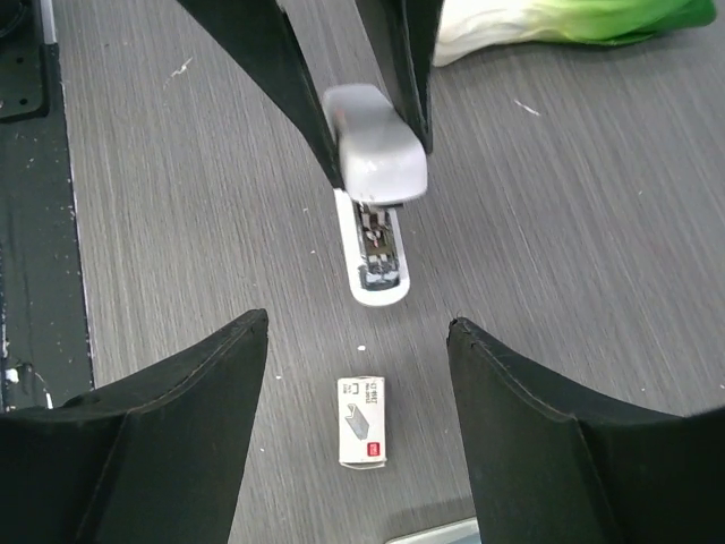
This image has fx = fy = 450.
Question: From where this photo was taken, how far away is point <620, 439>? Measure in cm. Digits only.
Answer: 5

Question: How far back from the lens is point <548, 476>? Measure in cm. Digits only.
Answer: 7

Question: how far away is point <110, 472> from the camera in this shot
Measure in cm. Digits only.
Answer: 6

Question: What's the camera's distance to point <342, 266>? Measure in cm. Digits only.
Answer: 33

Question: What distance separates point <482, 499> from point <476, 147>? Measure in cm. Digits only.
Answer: 30

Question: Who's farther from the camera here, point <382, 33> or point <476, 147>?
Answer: point <476, 147>

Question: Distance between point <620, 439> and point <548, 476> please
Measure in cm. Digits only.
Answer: 2

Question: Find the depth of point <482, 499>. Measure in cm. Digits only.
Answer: 11

